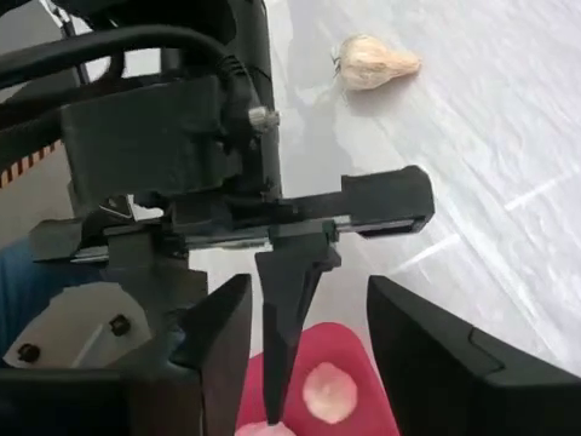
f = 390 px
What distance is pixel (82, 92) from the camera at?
Along the camera's viewing axis, pixel (82, 92) is 0.120 m out.

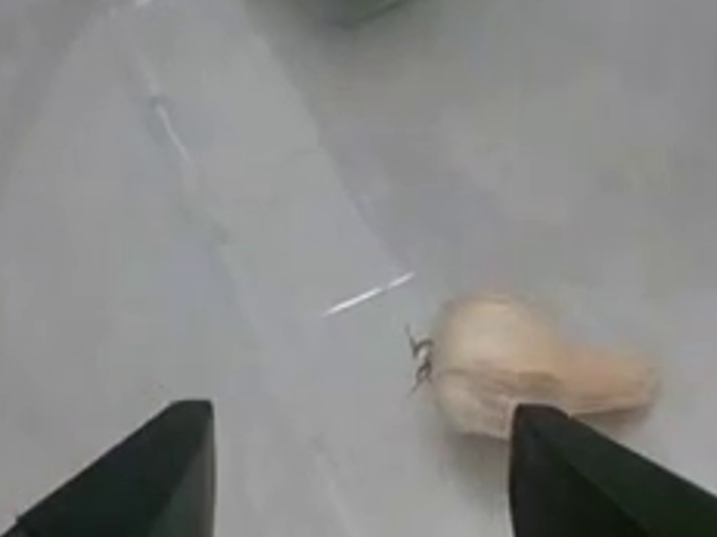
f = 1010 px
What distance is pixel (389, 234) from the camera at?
Along the camera's viewing axis, pixel (389, 234) is 0.363 m out.

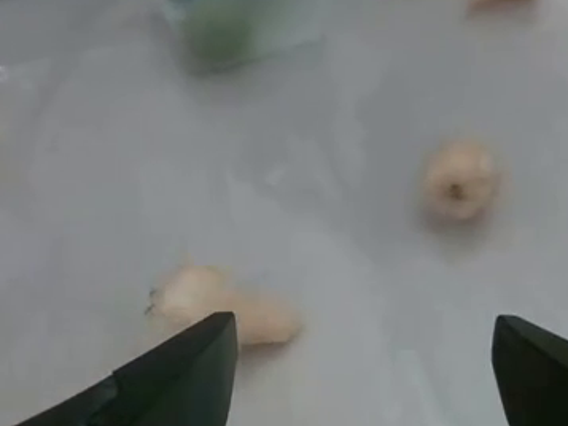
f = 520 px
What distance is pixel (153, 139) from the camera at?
Along the camera's viewing axis, pixel (153, 139) is 0.355 m out.

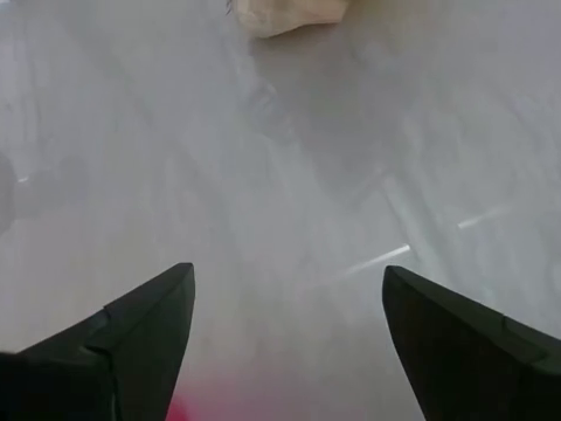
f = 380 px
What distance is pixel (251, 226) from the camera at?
Along the camera's viewing axis, pixel (251, 226) is 0.192 m out.

